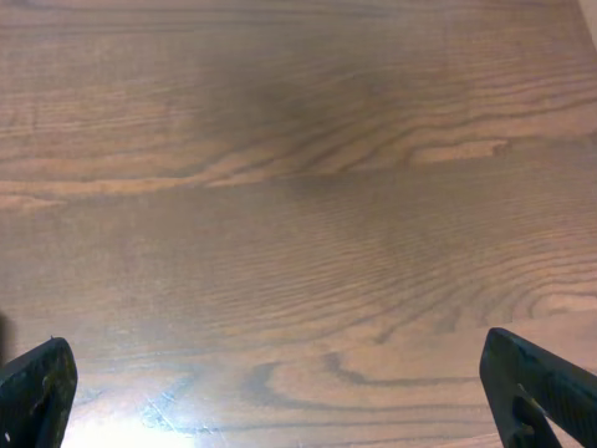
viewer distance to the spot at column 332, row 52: 0.46 metres
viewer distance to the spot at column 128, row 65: 0.42 metres
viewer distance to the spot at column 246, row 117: 0.43 metres
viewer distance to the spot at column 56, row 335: 0.35 metres
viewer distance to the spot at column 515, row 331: 0.42 metres
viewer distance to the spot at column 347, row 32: 0.47 metres
